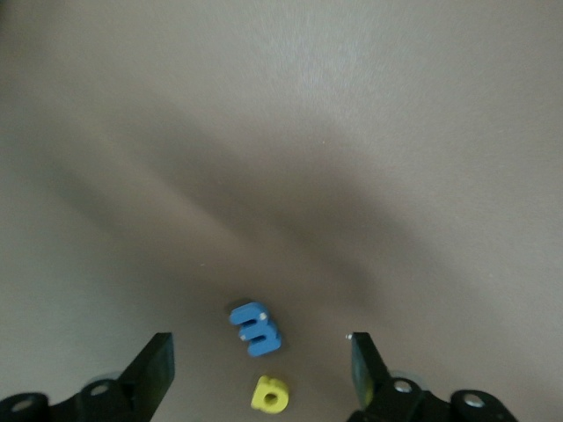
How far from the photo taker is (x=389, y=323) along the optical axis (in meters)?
0.233

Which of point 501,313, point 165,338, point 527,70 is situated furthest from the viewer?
point 501,313

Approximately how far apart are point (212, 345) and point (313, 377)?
0.257 ft

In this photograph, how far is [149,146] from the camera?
0.210 meters

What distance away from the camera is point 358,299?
230 millimetres

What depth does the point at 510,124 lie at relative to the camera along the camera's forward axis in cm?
19.2

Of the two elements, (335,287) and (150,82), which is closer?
(150,82)

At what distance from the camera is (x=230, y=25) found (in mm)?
188

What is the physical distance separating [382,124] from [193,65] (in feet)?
0.375

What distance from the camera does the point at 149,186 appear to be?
0.715 feet

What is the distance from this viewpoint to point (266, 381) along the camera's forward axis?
25.0 cm

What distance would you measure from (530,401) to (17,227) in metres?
0.381

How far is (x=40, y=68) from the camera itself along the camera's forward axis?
7.96 inches

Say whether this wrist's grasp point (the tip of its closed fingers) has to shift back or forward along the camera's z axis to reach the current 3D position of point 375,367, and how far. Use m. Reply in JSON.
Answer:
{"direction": "back", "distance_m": 0.043}

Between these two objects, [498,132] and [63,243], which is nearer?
[498,132]

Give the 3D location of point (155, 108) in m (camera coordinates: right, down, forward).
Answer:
(-0.077, -0.064, 0.204)

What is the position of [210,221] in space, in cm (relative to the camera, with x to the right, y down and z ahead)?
(-4.8, 0.5, 22.2)

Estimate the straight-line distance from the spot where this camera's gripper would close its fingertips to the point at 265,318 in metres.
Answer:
0.070

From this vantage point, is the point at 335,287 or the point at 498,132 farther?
the point at 335,287

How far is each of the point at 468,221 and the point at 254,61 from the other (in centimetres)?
16.0

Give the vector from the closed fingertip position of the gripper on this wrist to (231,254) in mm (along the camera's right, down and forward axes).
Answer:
(-25, -36, 63)

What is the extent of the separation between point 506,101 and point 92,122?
0.243m

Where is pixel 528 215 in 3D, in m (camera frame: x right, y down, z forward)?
(0.148, 0.001, 0.205)

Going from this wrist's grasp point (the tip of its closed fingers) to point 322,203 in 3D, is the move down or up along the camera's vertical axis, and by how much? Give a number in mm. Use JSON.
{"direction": "up", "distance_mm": 69}

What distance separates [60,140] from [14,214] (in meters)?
0.065

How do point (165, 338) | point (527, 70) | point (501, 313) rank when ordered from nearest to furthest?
point (165, 338)
point (527, 70)
point (501, 313)

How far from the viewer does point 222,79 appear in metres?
0.196
